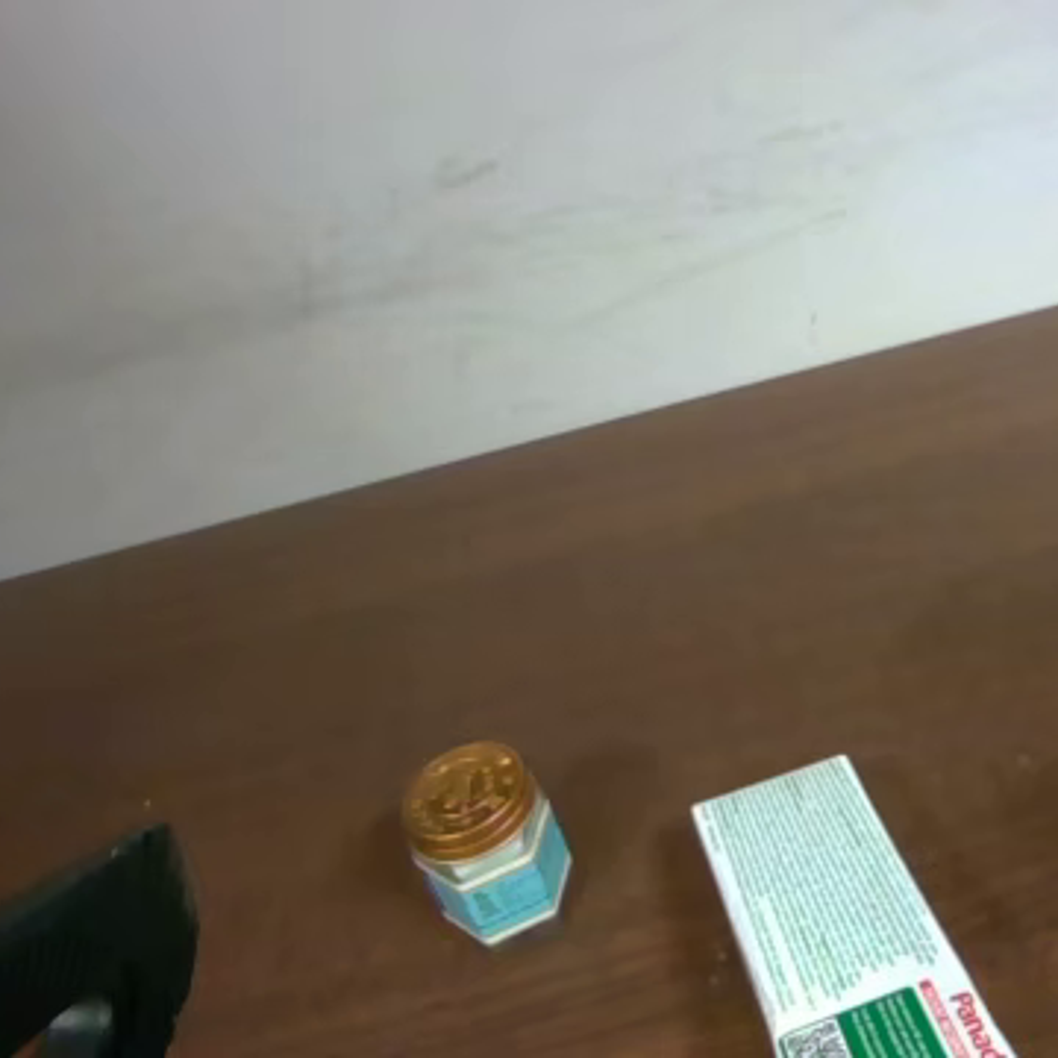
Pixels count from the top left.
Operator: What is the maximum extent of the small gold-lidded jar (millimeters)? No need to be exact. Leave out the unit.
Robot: 59
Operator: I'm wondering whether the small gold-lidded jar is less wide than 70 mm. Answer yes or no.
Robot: yes
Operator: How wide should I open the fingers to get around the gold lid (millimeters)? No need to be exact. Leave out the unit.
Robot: 38
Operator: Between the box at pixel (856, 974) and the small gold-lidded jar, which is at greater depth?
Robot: small gold-lidded jar
